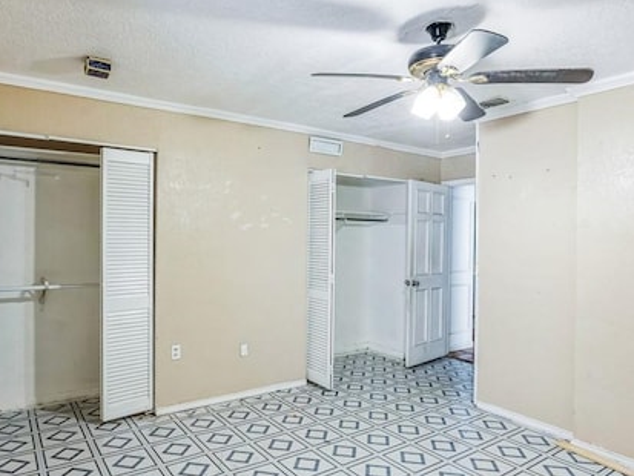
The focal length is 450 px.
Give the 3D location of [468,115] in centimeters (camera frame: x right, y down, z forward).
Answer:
(93, -75, 284)

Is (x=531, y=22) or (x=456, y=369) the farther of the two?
(x=456, y=369)

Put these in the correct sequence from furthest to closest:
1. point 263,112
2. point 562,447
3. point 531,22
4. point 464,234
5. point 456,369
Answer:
point 464,234 → point 456,369 → point 263,112 → point 562,447 → point 531,22

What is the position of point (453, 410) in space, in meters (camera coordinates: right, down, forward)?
(1.16, 1.48, 3.92)

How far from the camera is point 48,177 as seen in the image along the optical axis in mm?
3781

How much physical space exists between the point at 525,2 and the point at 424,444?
2785 millimetres

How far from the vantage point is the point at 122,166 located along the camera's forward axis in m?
3.42

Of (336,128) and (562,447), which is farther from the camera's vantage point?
(336,128)

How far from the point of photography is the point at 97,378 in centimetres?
407

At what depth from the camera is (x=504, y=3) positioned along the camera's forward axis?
211 centimetres

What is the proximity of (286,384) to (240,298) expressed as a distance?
3.27 feet

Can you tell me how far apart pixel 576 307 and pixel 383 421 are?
167 centimetres

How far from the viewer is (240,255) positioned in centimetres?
404

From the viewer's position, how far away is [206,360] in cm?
385

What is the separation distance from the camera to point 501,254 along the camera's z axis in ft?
12.7

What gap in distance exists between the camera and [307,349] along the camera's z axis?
14.8ft

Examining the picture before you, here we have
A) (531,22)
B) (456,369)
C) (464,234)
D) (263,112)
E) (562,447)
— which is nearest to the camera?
(531,22)

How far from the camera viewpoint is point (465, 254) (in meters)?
6.09

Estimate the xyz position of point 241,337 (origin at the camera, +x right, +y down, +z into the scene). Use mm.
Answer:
(-688, 897, 4052)

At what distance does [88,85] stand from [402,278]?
3.78m

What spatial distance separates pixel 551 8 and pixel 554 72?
32 centimetres

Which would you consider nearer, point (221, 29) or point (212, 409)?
point (221, 29)

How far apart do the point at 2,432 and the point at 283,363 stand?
229 centimetres
